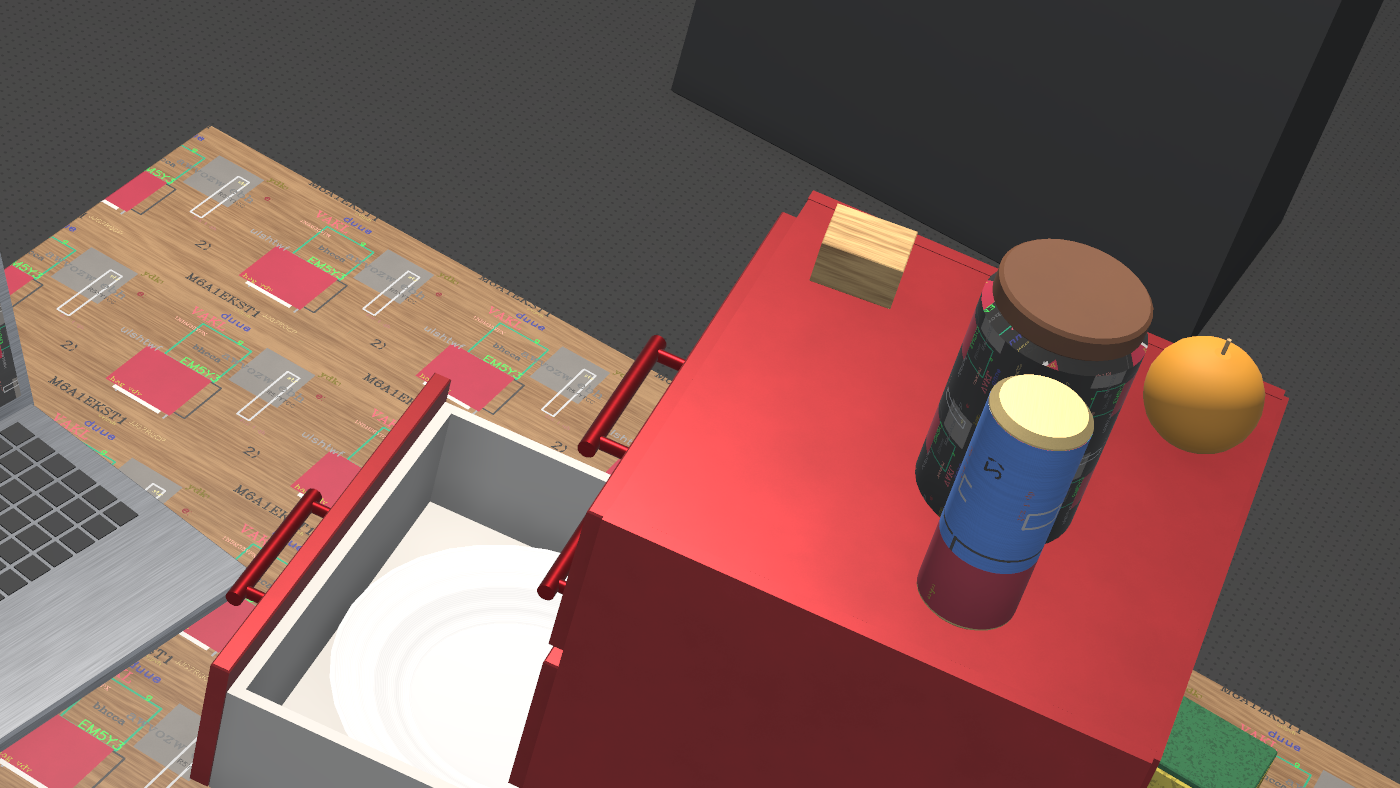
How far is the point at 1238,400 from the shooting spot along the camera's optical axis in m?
1.597

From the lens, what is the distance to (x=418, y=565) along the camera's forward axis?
187.9cm

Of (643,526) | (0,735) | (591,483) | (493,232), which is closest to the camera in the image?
(643,526)

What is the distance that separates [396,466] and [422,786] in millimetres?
260

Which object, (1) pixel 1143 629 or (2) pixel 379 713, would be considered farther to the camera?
(2) pixel 379 713

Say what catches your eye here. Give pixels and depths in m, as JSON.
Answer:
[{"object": "can", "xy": [1004, 501], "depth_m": 1.424}]

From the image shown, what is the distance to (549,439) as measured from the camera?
205.0 cm

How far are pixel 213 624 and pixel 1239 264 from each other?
1.910 meters

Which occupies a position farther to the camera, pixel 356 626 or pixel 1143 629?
pixel 356 626

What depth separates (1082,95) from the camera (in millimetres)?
3301

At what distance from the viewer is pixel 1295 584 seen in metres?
3.163

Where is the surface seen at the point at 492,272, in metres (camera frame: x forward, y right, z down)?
(3.240, -0.229, -0.134)

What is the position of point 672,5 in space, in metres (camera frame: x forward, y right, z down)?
(3.726, -0.035, -0.493)

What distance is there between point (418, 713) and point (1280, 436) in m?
1.762

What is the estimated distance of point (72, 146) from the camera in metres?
3.233

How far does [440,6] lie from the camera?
360.3 cm

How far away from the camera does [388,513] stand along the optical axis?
6.077ft

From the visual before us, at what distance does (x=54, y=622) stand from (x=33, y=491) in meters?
0.115
